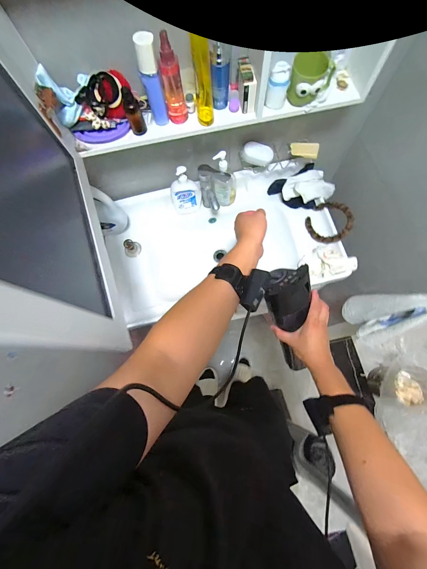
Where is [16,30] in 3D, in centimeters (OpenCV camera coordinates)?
(-36.9, -47.7, 45.2)

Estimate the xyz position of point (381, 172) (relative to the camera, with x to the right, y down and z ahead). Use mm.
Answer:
(573, -383, 824)

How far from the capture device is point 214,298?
1.253 ft

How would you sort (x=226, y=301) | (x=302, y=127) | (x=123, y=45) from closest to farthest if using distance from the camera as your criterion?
(x=226, y=301) → (x=123, y=45) → (x=302, y=127)

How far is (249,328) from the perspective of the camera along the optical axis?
4.726 feet

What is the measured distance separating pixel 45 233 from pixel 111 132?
1.003ft

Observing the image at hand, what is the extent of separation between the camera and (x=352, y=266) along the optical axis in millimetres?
770

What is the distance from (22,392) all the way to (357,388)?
1.549 meters

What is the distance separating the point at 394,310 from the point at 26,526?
93.5cm

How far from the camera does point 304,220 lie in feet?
2.908

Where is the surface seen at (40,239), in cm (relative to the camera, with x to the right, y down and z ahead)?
(-44.4, -11.7, 61.9)

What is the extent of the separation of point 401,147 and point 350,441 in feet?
2.738

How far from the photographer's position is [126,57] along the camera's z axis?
0.583 metres

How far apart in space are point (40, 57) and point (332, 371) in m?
0.877

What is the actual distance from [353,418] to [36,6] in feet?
3.082

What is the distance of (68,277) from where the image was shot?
0.735 metres

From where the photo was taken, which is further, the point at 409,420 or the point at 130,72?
the point at 409,420

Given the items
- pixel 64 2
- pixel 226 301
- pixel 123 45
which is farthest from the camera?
pixel 123 45

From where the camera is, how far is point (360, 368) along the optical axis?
4.708 feet

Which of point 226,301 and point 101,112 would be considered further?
point 101,112

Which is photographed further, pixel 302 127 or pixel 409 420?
pixel 409 420

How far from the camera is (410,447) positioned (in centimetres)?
130.4

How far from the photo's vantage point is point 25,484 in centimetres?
18.5
